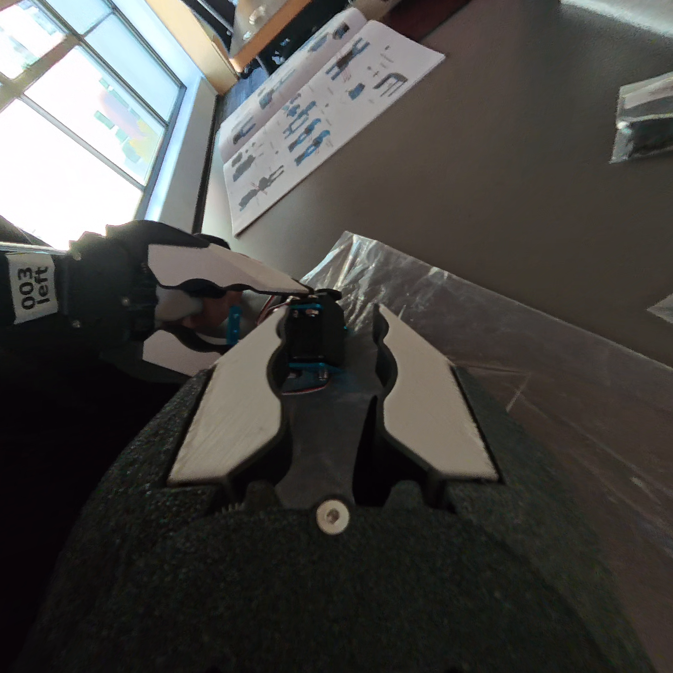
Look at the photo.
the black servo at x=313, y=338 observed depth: 15 centimeters
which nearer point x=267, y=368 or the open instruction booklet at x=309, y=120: point x=267, y=368
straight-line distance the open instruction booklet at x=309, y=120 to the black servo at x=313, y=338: 36 centimeters
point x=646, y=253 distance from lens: 13 centimeters
